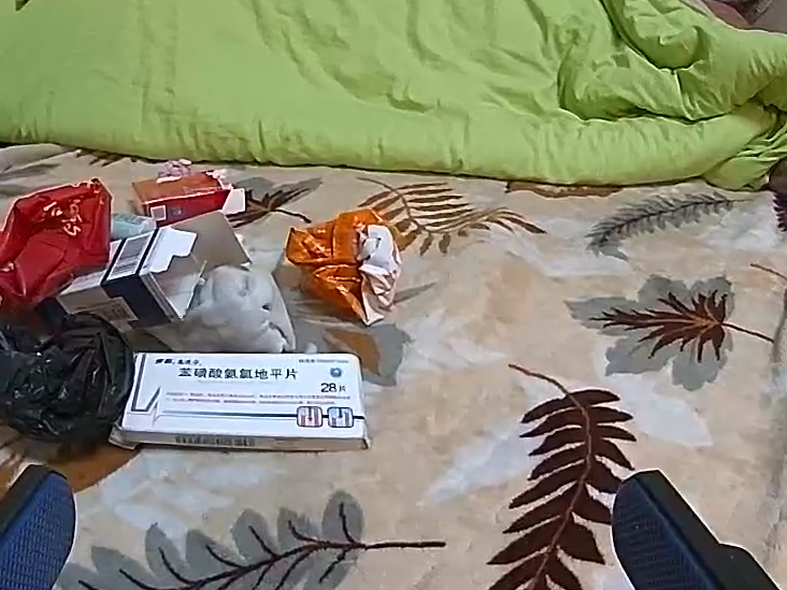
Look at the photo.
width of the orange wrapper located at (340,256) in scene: 5.9 centimetres
